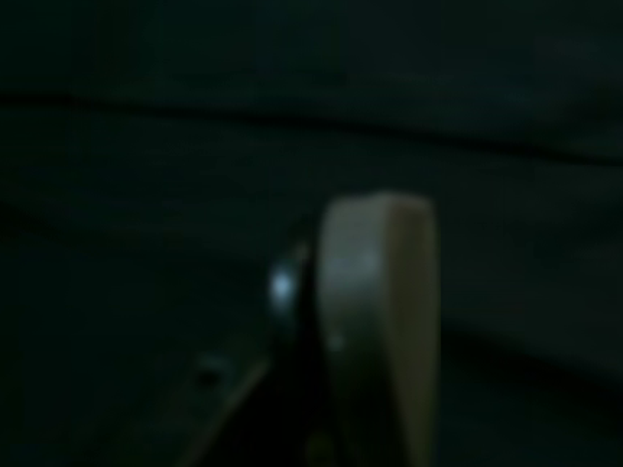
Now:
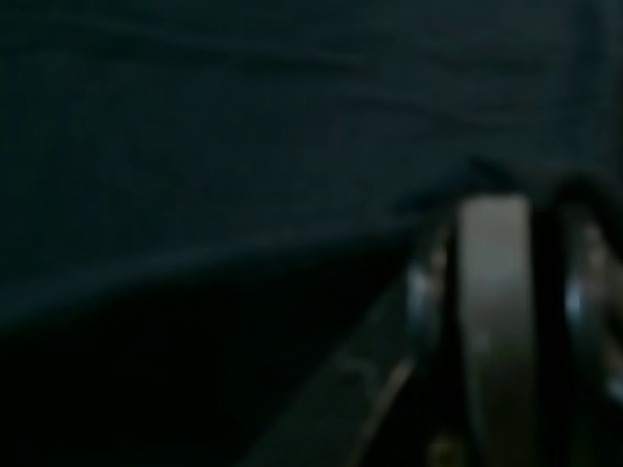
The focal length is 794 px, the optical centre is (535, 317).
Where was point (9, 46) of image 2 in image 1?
out of view
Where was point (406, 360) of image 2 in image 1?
on the gripper
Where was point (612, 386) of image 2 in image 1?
on the gripper
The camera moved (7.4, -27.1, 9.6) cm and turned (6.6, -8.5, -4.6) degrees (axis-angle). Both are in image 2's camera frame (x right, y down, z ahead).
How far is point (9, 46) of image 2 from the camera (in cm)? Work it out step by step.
Match in image 1: out of view, so can't triangulate
Estimated depth ≈ 22.2 cm
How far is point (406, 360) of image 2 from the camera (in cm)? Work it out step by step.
Match in image 1: it moves with the camera, so can't triangulate
Estimated depth ≈ 8.8 cm
